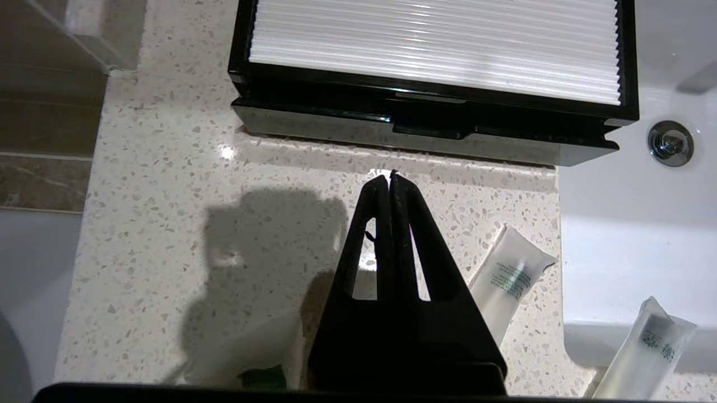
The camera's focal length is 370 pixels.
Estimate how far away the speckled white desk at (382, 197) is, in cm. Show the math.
Physical size ≈ 30.6 cm
Endpoints: (89, 188), (559, 203)
Apparent size = √((559 − 89)² + (203 − 188)²) = 470 px
Depth = focal length × physical size / apparent size = 370 × 30.6 / 470 = 24.1 cm
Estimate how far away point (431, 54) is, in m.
0.183
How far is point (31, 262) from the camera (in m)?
0.437
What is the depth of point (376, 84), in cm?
18.0
